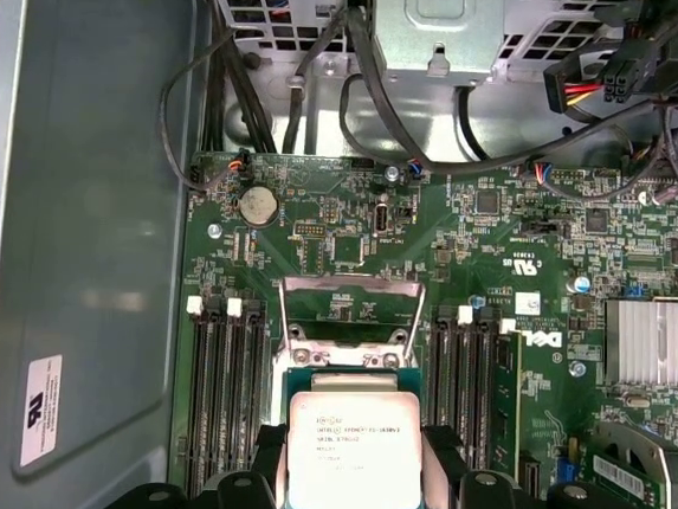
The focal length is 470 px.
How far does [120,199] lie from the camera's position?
182mm

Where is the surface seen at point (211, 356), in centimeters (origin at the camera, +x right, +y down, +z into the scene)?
(-6.7, 5.4, 24.3)

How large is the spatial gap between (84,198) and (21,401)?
2.63 inches

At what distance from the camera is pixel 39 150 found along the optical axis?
0.13m

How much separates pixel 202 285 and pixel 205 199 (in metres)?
0.05

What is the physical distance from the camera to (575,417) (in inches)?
9.55

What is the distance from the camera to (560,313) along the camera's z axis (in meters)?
0.25

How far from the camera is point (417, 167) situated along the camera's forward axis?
0.23 meters

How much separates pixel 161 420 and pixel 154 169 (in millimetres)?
125

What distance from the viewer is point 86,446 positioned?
0.17 metres

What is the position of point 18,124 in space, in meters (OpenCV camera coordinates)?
(-0.077, -0.031, 0.109)

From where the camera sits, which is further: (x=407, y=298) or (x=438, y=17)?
(x=407, y=298)

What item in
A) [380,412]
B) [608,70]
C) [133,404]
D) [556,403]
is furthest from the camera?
[556,403]

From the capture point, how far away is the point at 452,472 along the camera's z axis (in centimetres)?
11.4

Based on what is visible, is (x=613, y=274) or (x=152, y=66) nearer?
(x=152, y=66)

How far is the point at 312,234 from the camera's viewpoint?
25.2 centimetres

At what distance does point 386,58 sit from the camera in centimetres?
17.6

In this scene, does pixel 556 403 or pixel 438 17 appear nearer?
pixel 438 17

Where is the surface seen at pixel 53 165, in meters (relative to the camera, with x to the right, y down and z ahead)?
(-0.085, -0.027, 0.136)

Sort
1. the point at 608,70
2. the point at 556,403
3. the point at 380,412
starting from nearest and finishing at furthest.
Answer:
1. the point at 380,412
2. the point at 608,70
3. the point at 556,403

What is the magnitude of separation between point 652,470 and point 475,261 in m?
0.12

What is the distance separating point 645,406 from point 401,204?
163 mm

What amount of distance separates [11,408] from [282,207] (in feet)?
0.52
